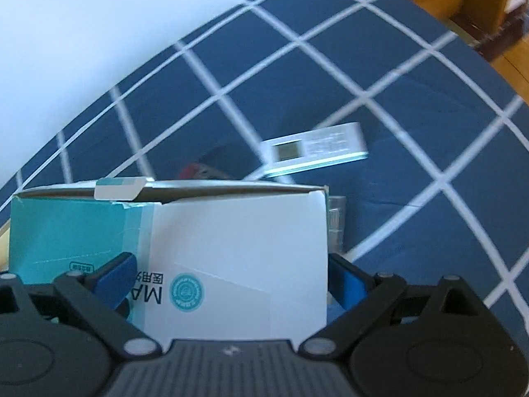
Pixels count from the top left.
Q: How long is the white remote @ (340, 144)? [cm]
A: Around 12.0 centimeters.
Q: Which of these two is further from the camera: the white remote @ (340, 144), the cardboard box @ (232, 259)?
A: The white remote.
